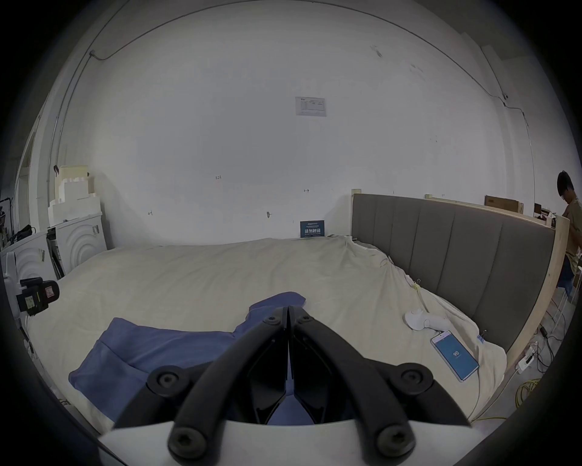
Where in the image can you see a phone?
(453, 356)

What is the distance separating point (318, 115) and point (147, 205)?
1492mm

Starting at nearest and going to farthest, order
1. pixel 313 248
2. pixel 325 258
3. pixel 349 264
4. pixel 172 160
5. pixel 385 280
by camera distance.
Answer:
pixel 385 280 → pixel 349 264 → pixel 325 258 → pixel 313 248 → pixel 172 160

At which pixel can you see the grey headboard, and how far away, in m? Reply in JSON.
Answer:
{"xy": [441, 253], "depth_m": 0.392}

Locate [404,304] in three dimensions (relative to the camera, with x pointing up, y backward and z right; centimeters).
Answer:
(-20.9, -41.1, 33.3)

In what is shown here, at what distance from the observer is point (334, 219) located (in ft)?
4.050

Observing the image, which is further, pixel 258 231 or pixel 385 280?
pixel 258 231

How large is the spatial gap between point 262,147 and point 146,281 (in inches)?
40.98

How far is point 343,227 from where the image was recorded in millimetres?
1255

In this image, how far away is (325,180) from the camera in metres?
1.164

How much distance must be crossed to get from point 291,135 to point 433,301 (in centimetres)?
119.9

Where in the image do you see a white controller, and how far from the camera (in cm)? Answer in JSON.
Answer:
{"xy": [420, 319], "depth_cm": 32.0}

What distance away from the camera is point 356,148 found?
1.124 meters

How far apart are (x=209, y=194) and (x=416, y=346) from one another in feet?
4.316

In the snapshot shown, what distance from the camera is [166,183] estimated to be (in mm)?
1047

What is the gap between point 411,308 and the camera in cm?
38.7

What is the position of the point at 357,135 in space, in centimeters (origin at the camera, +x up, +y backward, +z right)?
(73.8, -109.9, 49.9)

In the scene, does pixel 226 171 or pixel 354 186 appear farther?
pixel 354 186

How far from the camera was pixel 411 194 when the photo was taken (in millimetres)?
1242

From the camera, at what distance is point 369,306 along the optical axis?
431 mm
